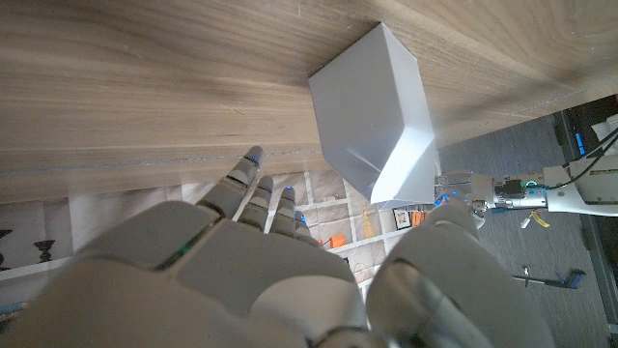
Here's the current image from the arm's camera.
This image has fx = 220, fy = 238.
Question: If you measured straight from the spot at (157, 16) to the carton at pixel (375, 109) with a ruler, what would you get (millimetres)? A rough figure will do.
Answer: roughly 144 mm

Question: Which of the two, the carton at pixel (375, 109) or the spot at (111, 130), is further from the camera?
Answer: the spot at (111, 130)

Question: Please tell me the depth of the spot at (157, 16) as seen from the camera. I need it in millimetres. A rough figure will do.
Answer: roughly 122 mm

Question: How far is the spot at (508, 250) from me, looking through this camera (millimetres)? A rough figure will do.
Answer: roughly 1788 mm

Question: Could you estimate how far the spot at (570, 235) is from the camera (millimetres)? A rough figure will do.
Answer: roughly 1496 mm

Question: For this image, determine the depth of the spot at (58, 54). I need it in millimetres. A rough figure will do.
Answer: roughly 133 mm

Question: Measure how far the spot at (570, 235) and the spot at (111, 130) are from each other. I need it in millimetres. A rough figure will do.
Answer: roughly 2398 mm

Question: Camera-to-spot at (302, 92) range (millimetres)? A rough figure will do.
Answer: roughly 236 mm

